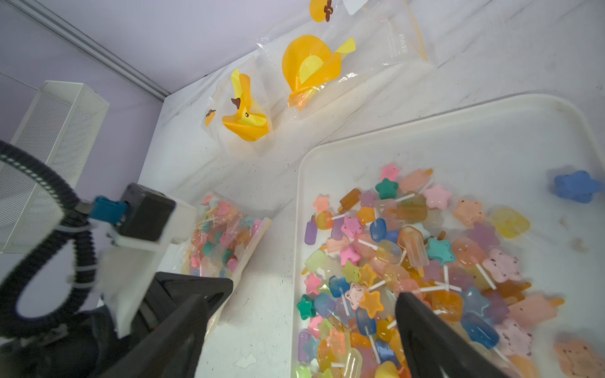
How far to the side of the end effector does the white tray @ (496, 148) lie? right 7.4 inches
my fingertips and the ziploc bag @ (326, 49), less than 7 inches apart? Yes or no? no
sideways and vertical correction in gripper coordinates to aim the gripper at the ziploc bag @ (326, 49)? right 1.5 inches; up 4.5 inches
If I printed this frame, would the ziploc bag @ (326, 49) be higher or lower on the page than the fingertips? higher
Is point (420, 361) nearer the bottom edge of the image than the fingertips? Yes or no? yes
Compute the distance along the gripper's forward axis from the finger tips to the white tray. 5.2 inches
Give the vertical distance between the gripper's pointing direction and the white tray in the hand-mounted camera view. up 1.0 inches
